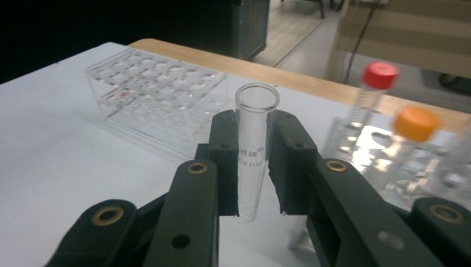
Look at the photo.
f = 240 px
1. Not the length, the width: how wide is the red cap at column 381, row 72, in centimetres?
1.9 cm, roughly.
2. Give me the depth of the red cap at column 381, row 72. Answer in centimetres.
That's 16.1 cm.
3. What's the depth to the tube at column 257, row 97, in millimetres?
Close to 92 mm.
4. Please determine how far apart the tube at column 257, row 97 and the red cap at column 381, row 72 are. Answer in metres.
approx 0.117 m
